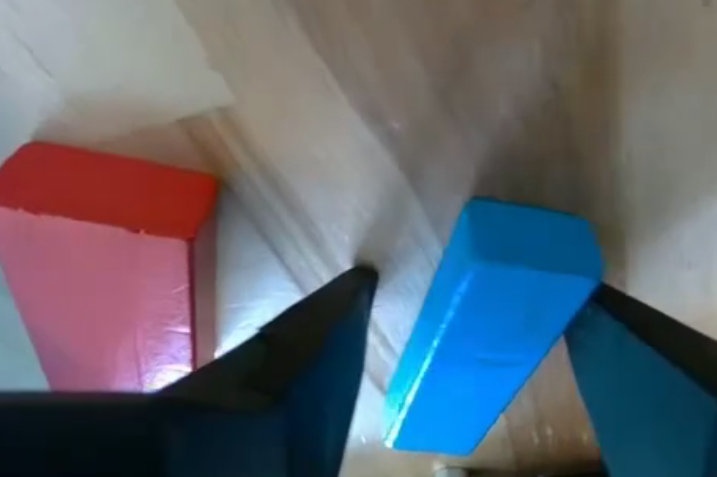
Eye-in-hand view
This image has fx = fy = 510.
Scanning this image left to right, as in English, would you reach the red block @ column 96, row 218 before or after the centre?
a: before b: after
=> a
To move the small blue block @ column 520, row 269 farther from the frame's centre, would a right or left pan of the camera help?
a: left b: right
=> a
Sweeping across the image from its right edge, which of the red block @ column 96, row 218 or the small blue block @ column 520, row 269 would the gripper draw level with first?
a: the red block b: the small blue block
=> b
